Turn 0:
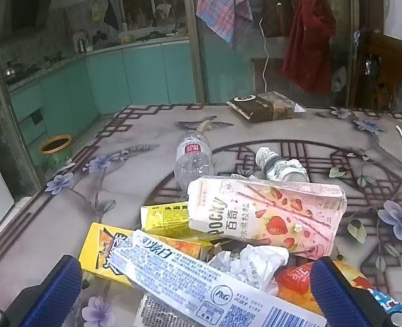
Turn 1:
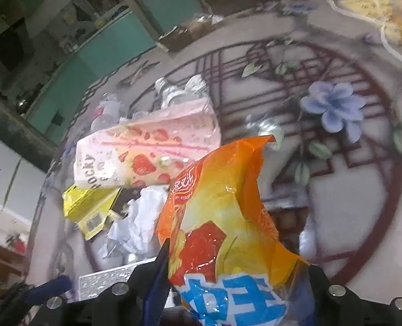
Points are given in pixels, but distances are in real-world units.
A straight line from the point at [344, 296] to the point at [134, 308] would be 3.0 in long.
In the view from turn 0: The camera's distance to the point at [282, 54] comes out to 41.7 in.
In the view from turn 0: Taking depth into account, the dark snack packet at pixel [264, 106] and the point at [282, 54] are 22.7 in apart.
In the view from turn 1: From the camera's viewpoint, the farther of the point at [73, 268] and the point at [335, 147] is the point at [73, 268].
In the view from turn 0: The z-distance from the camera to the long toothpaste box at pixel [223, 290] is 6.3 in.
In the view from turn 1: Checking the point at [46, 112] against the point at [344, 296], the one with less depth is the point at [344, 296].
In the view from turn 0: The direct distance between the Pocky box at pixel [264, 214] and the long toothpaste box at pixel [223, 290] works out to 5.1 in.
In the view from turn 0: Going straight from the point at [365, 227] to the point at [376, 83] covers 30.2 in.
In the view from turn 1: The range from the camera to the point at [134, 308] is 2.7 in.
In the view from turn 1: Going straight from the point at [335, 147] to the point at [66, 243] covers 15.2 in.
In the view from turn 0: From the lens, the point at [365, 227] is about 12.5 in away.
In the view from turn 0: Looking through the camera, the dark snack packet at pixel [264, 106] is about 24.2 in away.
